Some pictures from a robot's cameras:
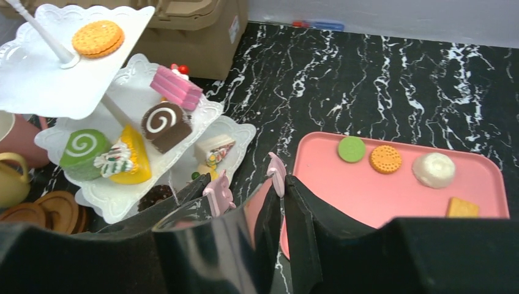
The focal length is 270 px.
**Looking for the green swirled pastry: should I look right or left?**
left

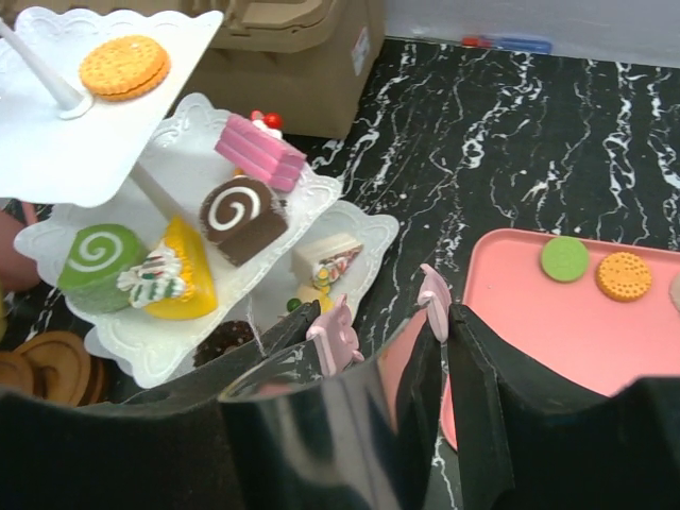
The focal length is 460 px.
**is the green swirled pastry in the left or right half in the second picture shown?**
left

